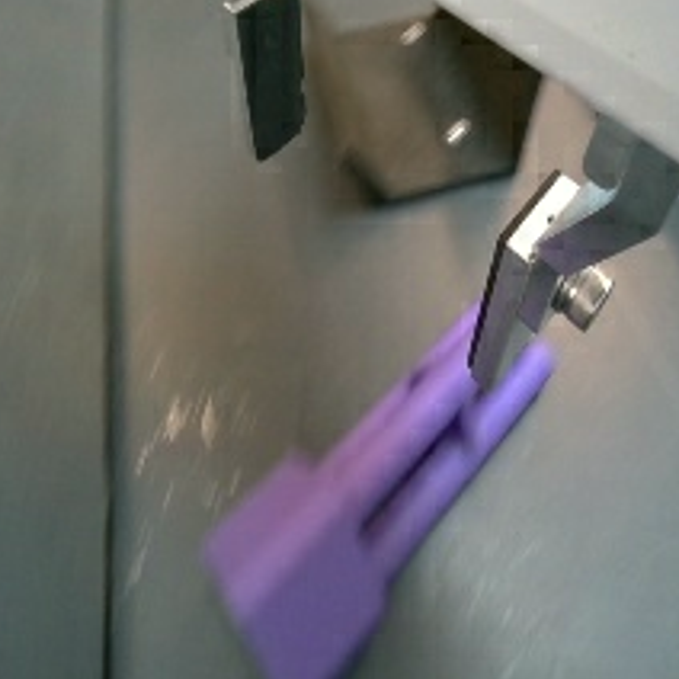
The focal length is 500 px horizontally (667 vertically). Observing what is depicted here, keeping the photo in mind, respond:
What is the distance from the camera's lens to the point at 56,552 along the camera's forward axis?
176 mm

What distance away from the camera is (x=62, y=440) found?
7.63 inches

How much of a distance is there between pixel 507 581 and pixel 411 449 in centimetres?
6.0

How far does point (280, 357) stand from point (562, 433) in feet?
0.423

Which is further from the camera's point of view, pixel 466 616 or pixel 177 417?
pixel 177 417

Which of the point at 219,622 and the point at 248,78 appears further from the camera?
the point at 219,622

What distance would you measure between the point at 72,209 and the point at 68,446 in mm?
96

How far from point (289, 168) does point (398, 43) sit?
0.105 m

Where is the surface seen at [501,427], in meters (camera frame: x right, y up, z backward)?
(0.066, -0.027, -0.202)

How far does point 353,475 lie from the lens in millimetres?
165

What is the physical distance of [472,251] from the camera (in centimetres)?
26.1

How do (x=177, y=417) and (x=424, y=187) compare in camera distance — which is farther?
(x=424, y=187)

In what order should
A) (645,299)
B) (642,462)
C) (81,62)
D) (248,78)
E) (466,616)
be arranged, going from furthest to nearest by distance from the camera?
(81,62), (645,299), (642,462), (466,616), (248,78)

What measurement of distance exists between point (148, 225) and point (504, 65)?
0.666 ft

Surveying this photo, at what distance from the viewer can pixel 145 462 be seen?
0.213m

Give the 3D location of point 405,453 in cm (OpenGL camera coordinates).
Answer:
(2.3, -3.0, -17.4)

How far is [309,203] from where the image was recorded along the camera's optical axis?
0.904 ft

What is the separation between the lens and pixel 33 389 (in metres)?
0.194

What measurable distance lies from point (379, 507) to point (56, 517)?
0.382 ft

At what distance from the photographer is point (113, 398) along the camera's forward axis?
226 mm

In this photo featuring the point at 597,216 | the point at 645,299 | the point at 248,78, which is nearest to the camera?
the point at 597,216

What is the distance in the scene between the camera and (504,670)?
0.588ft

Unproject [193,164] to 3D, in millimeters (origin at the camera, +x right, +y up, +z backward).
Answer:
(-84, 76, -288)
